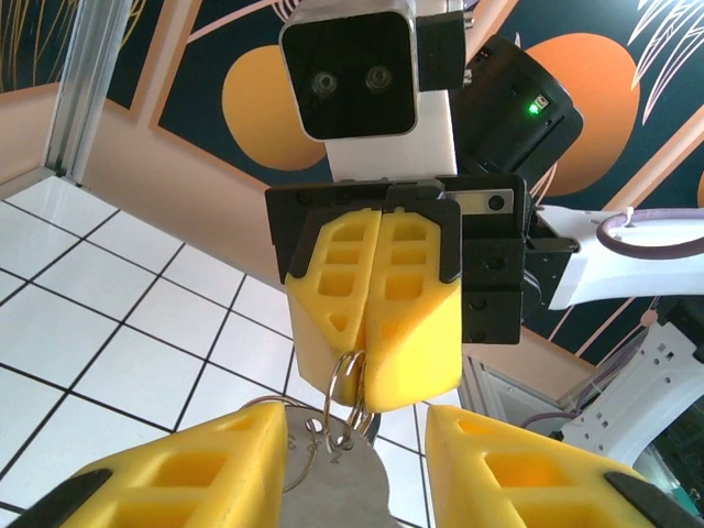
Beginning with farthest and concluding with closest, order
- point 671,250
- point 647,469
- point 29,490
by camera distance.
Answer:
point 647,469, point 29,490, point 671,250

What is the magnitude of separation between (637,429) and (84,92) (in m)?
0.797

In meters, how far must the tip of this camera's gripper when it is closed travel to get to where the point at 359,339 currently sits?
0.022

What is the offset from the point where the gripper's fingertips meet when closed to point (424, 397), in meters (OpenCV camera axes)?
(0.018, 0.001, 0.022)

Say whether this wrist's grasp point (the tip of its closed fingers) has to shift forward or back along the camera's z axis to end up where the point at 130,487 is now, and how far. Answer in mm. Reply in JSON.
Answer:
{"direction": "back", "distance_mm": 34}

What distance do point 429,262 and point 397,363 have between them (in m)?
0.033

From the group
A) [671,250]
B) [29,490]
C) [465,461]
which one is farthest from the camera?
[29,490]

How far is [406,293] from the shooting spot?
120 mm

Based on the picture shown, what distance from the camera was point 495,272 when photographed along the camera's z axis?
172 millimetres

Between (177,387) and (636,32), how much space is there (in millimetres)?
712

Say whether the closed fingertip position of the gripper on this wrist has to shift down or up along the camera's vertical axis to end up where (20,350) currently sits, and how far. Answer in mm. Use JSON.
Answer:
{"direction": "down", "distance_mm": 42}

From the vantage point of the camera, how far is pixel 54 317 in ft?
1.432

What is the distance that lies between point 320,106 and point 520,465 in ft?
0.408

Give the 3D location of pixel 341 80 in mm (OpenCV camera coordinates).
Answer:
(-3, -61, 143)

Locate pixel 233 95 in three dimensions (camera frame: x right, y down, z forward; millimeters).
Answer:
(-166, -245, 620)

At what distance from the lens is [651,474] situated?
0.699m

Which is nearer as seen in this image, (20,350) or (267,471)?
(267,471)

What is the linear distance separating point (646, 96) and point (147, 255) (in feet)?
2.369

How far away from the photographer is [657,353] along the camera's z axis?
0.418 m

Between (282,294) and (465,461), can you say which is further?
(282,294)

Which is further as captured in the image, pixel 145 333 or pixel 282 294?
pixel 282 294

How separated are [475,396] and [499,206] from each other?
2.127ft

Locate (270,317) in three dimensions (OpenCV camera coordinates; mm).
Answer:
(-113, 72, 619)

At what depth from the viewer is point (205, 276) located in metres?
0.611

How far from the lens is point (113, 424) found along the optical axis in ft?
1.275

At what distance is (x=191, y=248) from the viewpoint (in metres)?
0.644

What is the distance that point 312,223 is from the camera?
0.490ft
